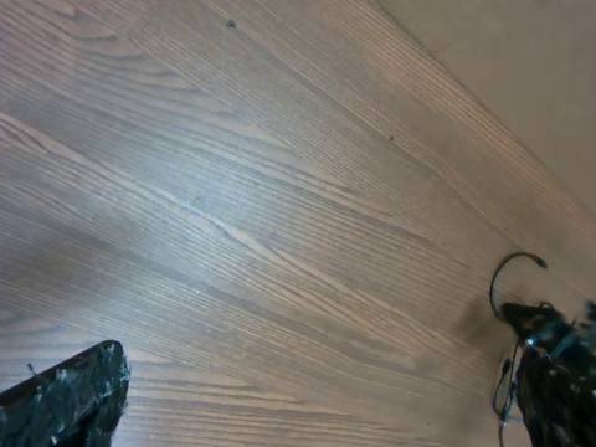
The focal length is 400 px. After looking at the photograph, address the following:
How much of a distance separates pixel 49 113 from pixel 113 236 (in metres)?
0.131

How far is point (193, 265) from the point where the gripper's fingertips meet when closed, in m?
0.390

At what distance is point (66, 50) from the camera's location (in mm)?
406

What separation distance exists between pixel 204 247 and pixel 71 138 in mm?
170

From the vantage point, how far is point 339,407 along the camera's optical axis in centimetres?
55.7

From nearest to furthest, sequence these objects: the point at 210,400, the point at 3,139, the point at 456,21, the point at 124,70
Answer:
the point at 3,139
the point at 124,70
the point at 210,400
the point at 456,21

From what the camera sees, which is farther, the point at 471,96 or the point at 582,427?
the point at 471,96

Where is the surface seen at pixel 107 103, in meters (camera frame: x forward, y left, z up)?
(0.423, 0.192, 0.121)

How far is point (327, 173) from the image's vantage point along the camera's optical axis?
536 millimetres

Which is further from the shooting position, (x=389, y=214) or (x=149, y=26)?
(x=389, y=214)

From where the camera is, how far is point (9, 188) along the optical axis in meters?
0.391

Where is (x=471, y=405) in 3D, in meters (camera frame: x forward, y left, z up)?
(0.675, -0.301, -0.316)

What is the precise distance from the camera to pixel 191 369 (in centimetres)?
46.8

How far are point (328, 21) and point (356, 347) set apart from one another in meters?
0.445

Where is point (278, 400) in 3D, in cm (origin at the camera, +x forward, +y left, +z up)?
(51.5, 2.4, -22.5)

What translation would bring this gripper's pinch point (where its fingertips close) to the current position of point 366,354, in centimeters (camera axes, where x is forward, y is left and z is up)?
(47.9, -9.3, -15.5)

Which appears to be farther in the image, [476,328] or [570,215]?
[570,215]

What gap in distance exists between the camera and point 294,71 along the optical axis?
512 millimetres

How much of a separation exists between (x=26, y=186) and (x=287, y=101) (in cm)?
29.1

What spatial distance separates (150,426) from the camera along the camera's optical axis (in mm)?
450

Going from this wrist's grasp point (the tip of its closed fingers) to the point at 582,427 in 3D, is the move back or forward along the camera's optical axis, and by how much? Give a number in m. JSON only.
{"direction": "back", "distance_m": 0.024}

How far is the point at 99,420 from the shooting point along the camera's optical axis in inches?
3.41

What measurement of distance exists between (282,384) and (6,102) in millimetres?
421

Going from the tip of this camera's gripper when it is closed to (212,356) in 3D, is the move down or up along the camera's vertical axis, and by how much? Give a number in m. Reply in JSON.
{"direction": "down", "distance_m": 0.121}

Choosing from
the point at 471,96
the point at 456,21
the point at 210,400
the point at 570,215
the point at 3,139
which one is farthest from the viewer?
the point at 570,215

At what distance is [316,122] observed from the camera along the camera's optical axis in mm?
526

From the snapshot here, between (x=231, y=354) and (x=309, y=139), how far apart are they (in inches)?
11.14
